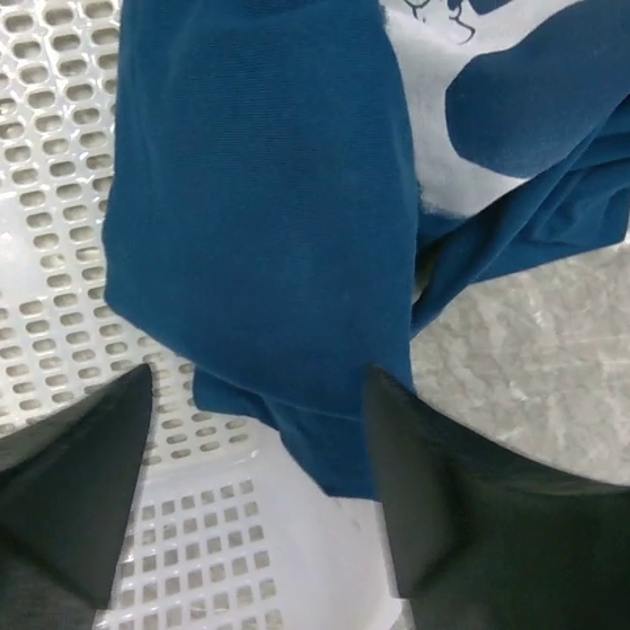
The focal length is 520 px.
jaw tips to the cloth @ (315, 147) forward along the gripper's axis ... 0.041 metres
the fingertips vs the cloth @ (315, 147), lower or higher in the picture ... lower
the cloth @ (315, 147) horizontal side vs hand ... right
